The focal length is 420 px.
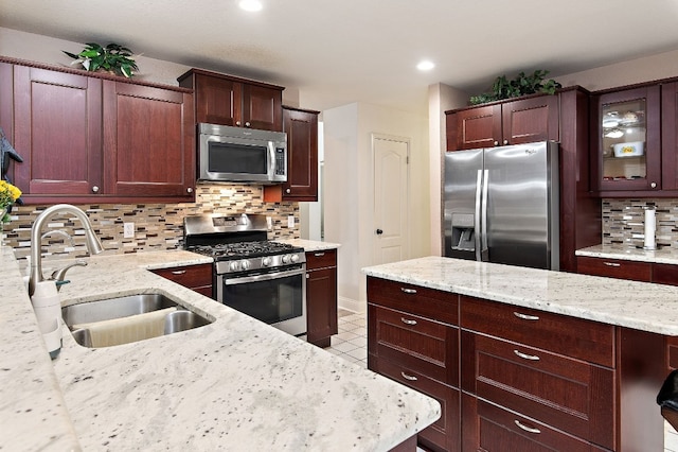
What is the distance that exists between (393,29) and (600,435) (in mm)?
2641

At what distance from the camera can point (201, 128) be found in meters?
3.32

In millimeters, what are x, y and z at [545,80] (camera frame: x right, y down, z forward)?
(1995, -1410, 4086)

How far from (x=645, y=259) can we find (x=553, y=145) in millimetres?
1095

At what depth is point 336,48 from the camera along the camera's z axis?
331 cm

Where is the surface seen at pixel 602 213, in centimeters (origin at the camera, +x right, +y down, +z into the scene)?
(242, -11, 388)

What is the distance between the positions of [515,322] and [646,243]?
247 cm

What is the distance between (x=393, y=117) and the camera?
5391mm

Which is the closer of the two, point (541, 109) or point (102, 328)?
point (102, 328)

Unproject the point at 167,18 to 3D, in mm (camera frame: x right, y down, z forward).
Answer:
(-1103, -1335, 2721)

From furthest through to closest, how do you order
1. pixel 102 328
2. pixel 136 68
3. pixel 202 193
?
pixel 202 193, pixel 136 68, pixel 102 328

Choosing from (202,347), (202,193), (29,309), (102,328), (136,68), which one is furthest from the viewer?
(202,193)

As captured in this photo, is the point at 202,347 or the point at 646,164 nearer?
the point at 202,347

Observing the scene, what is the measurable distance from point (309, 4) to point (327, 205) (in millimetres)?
3079

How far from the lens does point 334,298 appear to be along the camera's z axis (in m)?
3.89

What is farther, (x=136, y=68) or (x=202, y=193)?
(x=202, y=193)

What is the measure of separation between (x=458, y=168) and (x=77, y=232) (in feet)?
10.5

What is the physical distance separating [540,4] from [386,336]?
2.24 meters

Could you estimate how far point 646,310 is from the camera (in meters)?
1.53

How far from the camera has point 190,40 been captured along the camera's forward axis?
3.10 m

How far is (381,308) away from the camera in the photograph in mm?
2377

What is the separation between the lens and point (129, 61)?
307 cm

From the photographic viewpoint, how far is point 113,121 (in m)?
2.96
